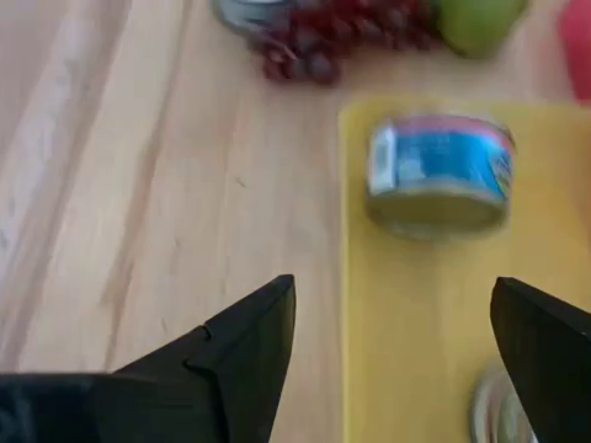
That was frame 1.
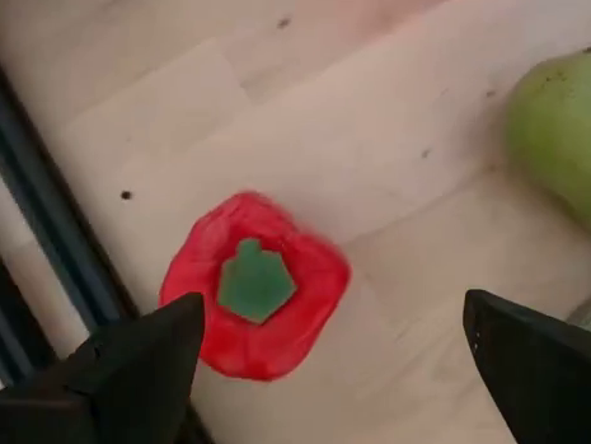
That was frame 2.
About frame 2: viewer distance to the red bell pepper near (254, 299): 0.150 m.
